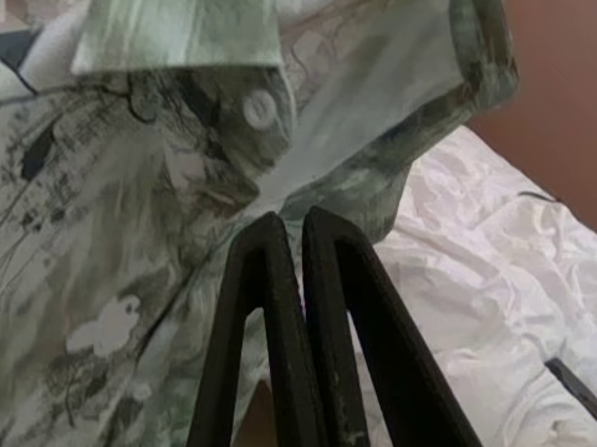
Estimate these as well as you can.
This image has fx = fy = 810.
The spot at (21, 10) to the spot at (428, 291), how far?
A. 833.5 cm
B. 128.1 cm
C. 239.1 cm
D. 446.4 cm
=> B.
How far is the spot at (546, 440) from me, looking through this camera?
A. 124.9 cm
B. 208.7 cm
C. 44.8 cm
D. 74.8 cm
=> A.
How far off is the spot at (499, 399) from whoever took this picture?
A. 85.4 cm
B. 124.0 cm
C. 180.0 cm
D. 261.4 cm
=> B.
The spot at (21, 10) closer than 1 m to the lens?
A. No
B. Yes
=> A.
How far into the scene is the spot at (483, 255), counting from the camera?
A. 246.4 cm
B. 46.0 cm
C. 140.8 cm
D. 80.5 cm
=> C.
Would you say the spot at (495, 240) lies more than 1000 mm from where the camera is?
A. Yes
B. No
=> A.
